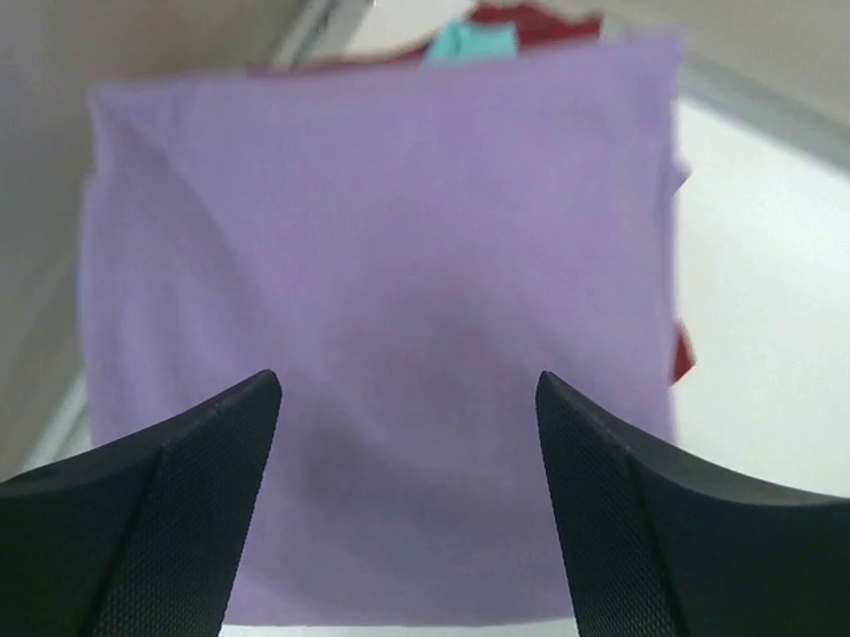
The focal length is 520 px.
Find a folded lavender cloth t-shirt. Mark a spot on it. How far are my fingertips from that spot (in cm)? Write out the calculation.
Where the fingertips would meet: at (403, 381), depth ≈ 14.9 cm
Folded lavender cloth t-shirt: at (385, 226), depth ≈ 20.0 cm
Forward = object depth − fingertip depth = 20.0 − 14.9 = 5.1 cm
Right of the fingertips ≈ -0.9 cm
Down from the fingertips ≈ -5.4 cm
Distance = √(forward² + right² + down²) = √(5.1² + (-0.9)² + (-5.4)²) = 7.5 cm
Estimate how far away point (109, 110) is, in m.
0.208
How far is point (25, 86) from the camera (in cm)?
24.9
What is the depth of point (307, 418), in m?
0.192
